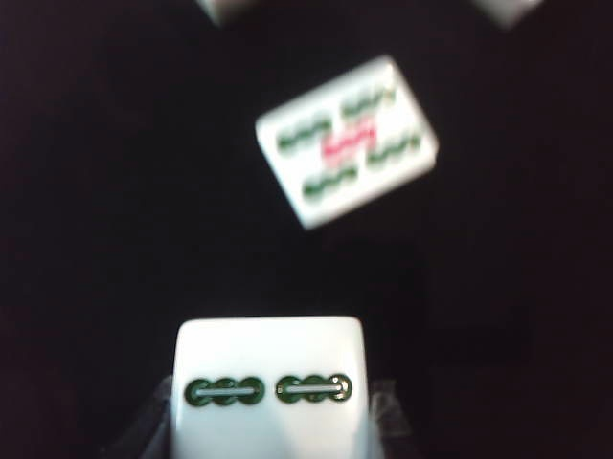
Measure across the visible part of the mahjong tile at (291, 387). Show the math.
Real size ≈ 4.2 cm
Opposite edges: (171, 387), (367, 387)
Apparent size = 367 − 171 = 196 px
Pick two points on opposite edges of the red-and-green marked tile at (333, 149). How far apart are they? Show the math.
Real size ≈ 4.6 cm
Opposite edges: (277, 178), (419, 105)
Apparent size = √((419 − 277)² + (178 − 105)²) = 160 px
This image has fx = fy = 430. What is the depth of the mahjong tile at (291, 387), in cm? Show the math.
Depth = focal length × real size ÷ apparent size = 430 × 4.2 ÷ 196 = 9.2 cm
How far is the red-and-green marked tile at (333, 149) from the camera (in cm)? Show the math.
Depth = focal length × real size ÷ apparent size = 430 × 4.6 ÷ 160 = 12.4 cm
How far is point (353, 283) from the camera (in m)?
0.15
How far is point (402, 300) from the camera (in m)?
0.15
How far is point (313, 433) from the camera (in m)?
0.09
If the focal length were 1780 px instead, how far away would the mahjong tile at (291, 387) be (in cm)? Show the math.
Depth = focal length × real size ÷ apparent size = 1780 × 4.2 ÷ 196 = 38.1 cm
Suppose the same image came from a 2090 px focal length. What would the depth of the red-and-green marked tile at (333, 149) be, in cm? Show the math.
Depth = focal length × real size ÷ apparent size = 2090 × 4.6 ÷ 160 = 60.1 cm
